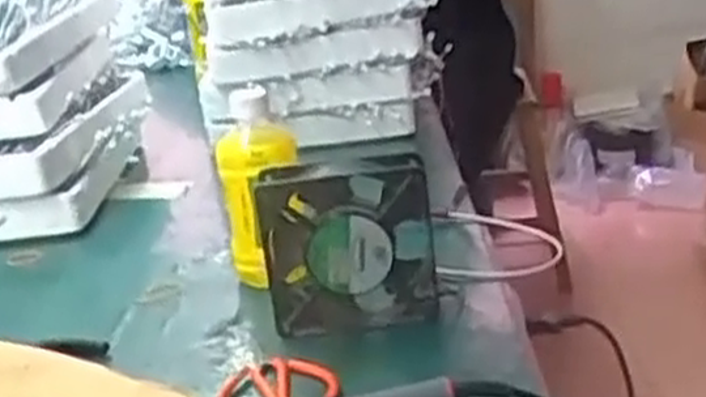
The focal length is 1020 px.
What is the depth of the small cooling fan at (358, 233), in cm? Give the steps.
Edge pixels: (264, 255), (434, 233)
Real size ≈ 12.5 cm
Size in the image = √((434 − 264)² + (255 − 233)²) = 171 px
Depth = focal length × real size / size in the image = 1020 × 12.5 / 171 = 74.6 cm
